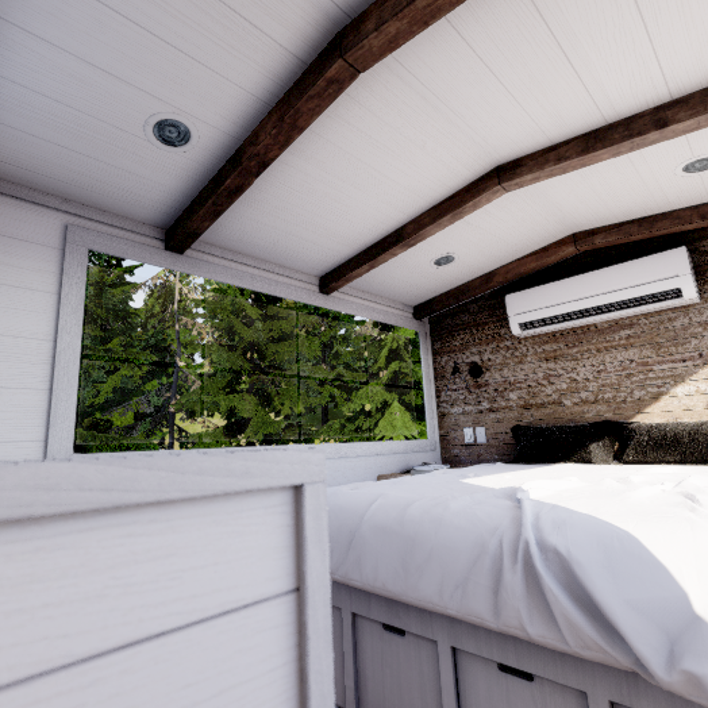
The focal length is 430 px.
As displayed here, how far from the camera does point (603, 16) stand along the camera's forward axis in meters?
1.42

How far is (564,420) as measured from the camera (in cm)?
326

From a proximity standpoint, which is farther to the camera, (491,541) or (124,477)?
(491,541)

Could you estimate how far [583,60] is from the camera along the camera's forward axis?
1.59 metres

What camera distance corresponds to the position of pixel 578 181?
2427mm

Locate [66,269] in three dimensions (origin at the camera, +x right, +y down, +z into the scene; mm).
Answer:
(-1339, -393, 1936)

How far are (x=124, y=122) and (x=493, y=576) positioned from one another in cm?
202

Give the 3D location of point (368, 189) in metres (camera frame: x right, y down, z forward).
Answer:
(0.07, -0.87, 2.29)

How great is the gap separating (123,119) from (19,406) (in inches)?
49.0

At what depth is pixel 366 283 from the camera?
337 centimetres

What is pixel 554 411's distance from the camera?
130 inches

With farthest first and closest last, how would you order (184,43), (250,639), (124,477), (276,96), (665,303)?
(665,303) → (276,96) → (184,43) → (250,639) → (124,477)

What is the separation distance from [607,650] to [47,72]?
228 cm

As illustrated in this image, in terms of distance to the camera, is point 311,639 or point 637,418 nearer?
point 311,639

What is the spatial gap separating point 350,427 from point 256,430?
9.08ft

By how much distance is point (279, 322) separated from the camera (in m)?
14.8

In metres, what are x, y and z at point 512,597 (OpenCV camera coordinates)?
(0.39, 0.60, 1.09)

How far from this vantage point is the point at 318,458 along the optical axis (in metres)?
0.53

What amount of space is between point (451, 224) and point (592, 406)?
1.63 m

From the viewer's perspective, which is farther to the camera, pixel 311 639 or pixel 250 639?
pixel 311 639

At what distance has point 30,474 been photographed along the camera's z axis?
0.32m

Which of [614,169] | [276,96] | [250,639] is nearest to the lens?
[250,639]

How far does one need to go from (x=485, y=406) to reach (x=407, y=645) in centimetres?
252
